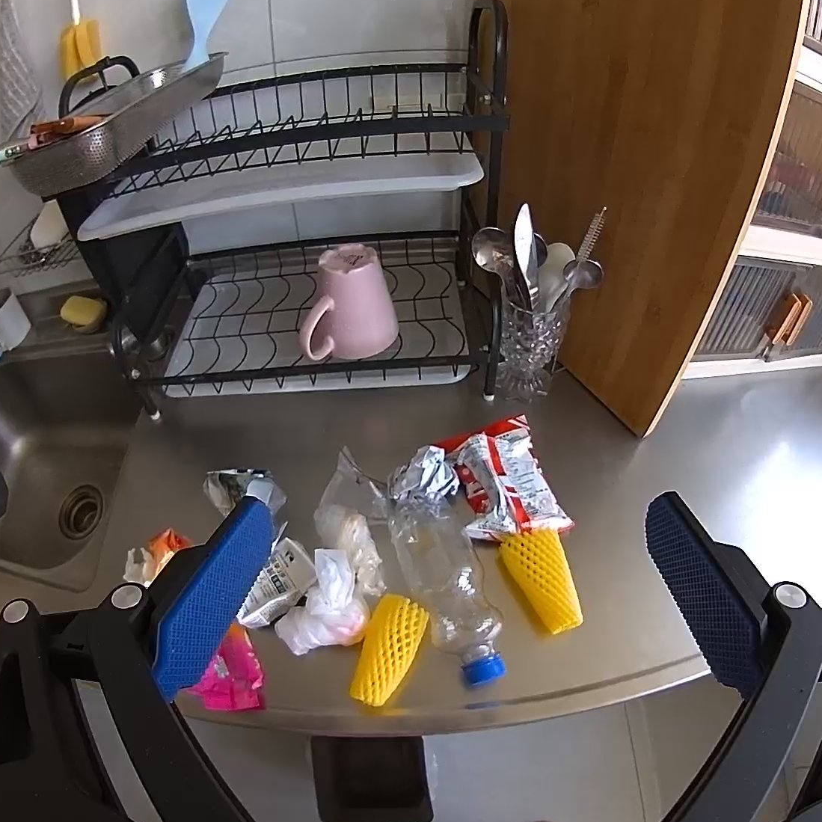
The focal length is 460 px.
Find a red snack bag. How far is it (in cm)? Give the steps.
Location: (508, 494)
Opposite edges: (485, 428), (522, 533)
Size in the image = √((522 - 485)² + (533 - 428)²) = 111 px
Physical size ≈ 10.2 cm
Depth = focal length · physical size / size in the image = 460 · 10.2 / 111 = 42.3 cm
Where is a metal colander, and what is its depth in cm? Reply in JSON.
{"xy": [159, 95], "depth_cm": 26.2}
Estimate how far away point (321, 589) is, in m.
0.313
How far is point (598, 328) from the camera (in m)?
0.464
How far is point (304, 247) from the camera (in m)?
0.599
